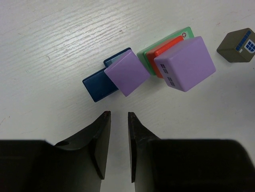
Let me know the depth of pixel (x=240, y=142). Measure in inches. 9.9
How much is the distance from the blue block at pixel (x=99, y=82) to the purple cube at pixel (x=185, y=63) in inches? 3.9
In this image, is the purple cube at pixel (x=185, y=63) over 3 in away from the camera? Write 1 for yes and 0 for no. 1
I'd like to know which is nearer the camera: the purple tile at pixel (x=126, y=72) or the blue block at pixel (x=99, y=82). purple tile
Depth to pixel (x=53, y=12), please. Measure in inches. 6.6
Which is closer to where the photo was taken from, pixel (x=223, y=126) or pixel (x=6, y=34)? pixel (x=6, y=34)
